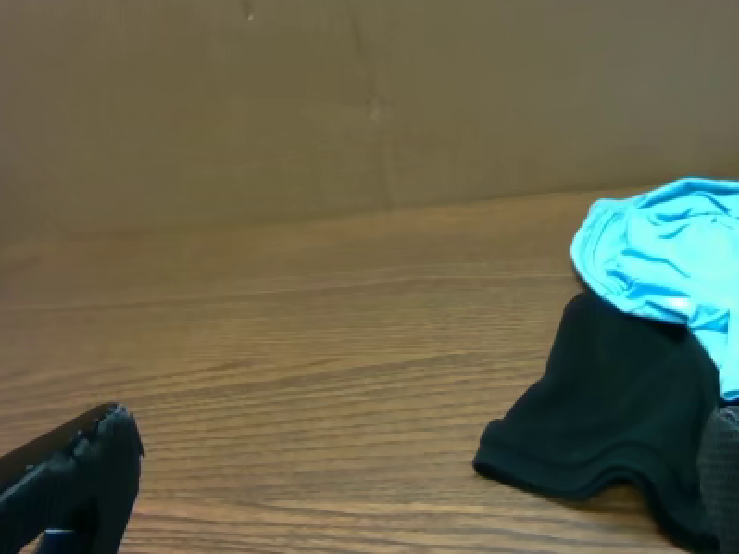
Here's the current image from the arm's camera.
If the hand keeps moving straight where it points, how far until the fingertips are level with the black garment at pixel (602, 425)? A rough figure will do. Reply in plain English.
7 inches more.
How far should the hand move laterally to line up with the black garment at pixel (602, 425)? A rough figure will do. Reply in plain English.
Maybe 4 inches to the right.
